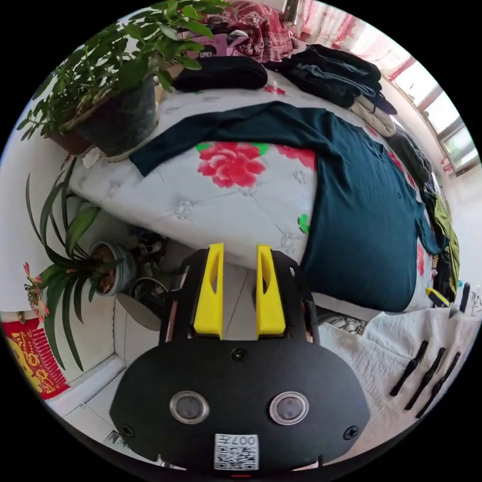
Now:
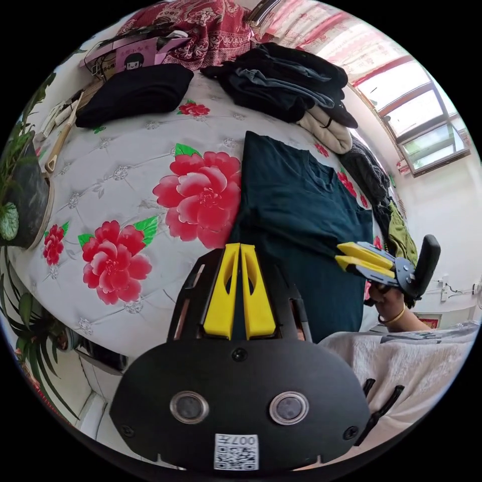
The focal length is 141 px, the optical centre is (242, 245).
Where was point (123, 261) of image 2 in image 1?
[241, 162]
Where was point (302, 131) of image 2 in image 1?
[354, 116]
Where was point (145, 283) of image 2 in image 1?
[261, 177]
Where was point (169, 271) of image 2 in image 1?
[280, 174]
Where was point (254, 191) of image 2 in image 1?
[330, 142]
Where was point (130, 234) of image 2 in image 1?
[248, 148]
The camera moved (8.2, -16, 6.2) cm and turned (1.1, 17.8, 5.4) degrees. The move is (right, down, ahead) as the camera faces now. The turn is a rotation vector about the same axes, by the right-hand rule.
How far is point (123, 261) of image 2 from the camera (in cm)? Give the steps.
Match in image 1: (241, 162)
Lens distortion: too large to triangulate
Depth by eye ≈ 15.4 cm
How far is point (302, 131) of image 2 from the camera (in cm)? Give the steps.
Match in image 1: (354, 116)
Lens distortion: too large to triangulate
Depth by eye ≈ 37.7 cm
